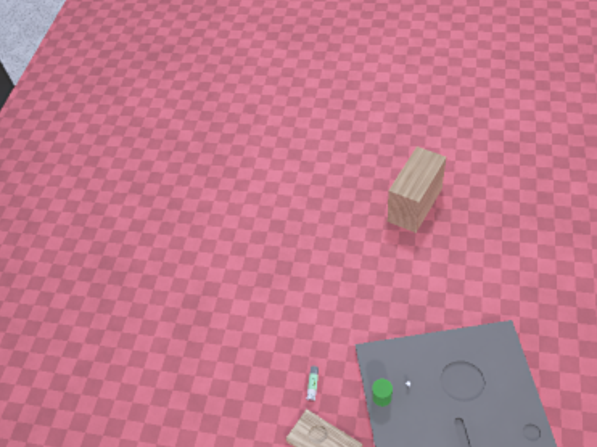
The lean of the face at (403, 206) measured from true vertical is 1 degree.
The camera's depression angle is 53 degrees.
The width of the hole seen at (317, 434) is 2.2 cm.
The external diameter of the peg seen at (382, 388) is 2.4 cm.
